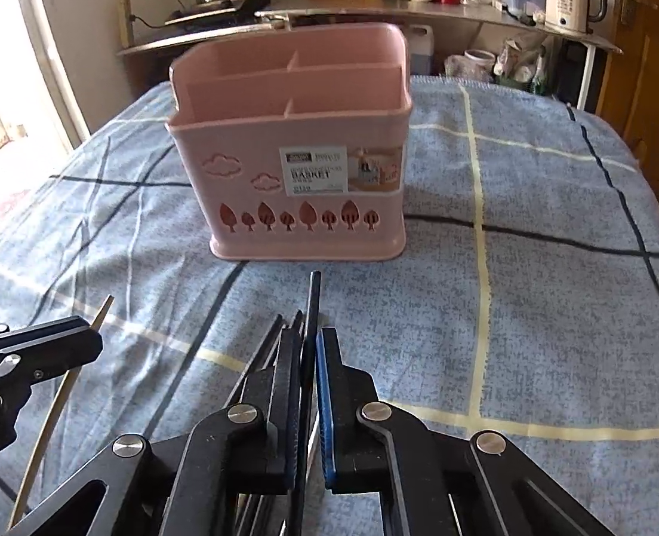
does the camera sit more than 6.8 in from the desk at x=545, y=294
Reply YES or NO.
YES
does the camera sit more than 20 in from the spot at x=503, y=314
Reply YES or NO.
NO
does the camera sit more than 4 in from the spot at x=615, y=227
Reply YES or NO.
YES
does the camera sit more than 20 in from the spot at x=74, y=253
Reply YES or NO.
NO
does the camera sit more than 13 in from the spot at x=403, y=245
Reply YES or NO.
NO
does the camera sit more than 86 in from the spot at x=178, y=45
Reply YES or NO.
NO
